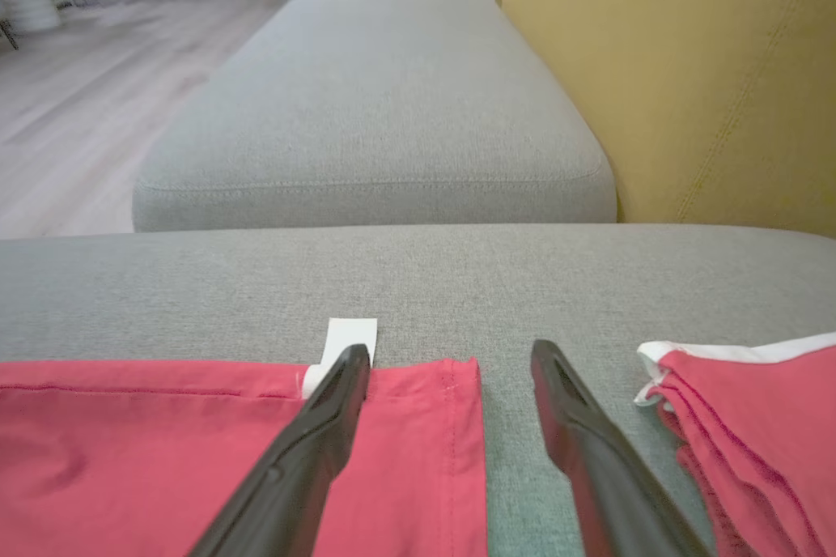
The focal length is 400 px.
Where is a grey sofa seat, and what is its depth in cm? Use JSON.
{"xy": [387, 116], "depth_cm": 44.7}
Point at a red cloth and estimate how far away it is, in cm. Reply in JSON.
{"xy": [91, 456], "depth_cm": 15.6}
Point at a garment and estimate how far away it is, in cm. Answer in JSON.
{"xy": [815, 419], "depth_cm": 14.1}
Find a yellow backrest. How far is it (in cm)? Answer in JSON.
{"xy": [768, 106], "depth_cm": 32.6}
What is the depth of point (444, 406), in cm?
16.7
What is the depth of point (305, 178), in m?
0.40
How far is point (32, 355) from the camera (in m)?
0.20
